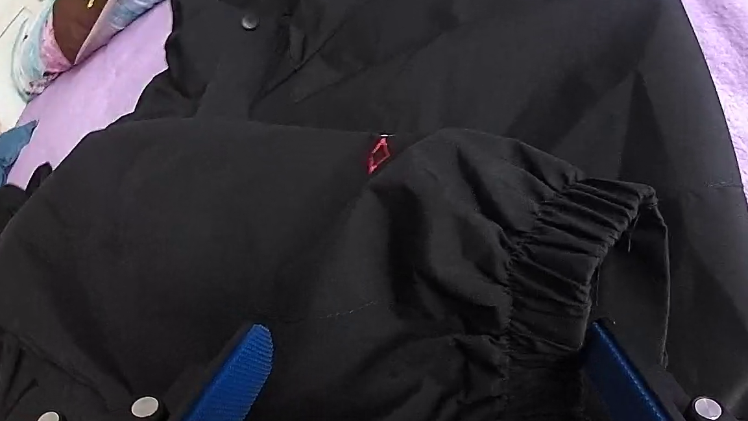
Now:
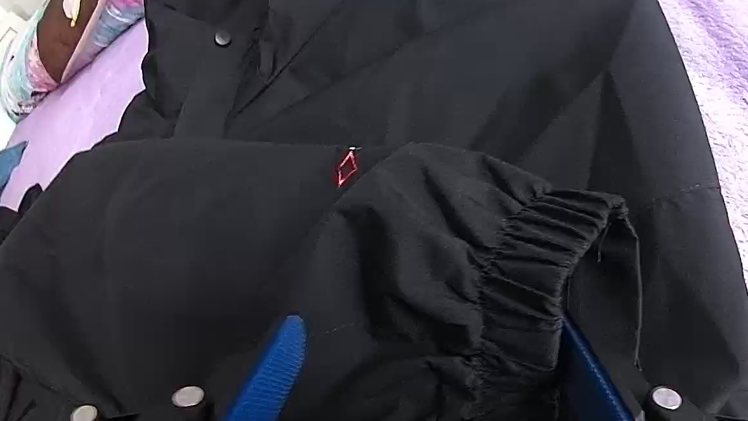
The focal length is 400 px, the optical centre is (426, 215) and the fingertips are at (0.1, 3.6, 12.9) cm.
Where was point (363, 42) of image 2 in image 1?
[396, 31]
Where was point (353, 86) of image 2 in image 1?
[385, 73]
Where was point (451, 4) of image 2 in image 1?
out of view
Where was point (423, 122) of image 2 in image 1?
[456, 112]
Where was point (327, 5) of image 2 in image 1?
out of view
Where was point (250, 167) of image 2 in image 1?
[279, 147]
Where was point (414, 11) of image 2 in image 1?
[448, 4]
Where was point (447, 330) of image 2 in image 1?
[475, 311]
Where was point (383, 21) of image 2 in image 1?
[416, 11]
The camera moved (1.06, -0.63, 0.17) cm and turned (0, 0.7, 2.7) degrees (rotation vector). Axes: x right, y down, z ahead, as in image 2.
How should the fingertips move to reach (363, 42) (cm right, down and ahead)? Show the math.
Same point in image 1: (396, 31)
Lens distortion: too large to triangulate
Depth by eye ≈ 20.2 cm
Right of the camera ≈ -3.4 cm
Down from the camera ≈ -9.5 cm
Offset = (right, down, depth) − fingertips = (-3.4, -9.5, 20.2) − (0.1, 3.6, 12.9) = (-3.5, -13.1, 7.3) cm
Between the fingers? no
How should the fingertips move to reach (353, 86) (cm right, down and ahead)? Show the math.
Same point in image 1: (385, 73)
Lens distortion: too large to triangulate
Depth by eye ≈ 19.5 cm
Right of the camera ≈ -3.7 cm
Down from the camera ≈ -6.6 cm
Offset = (right, down, depth) − fingertips = (-3.7, -6.6, 19.5) − (0.1, 3.6, 12.9) = (-3.8, -10.2, 6.6) cm
Between the fingers? no
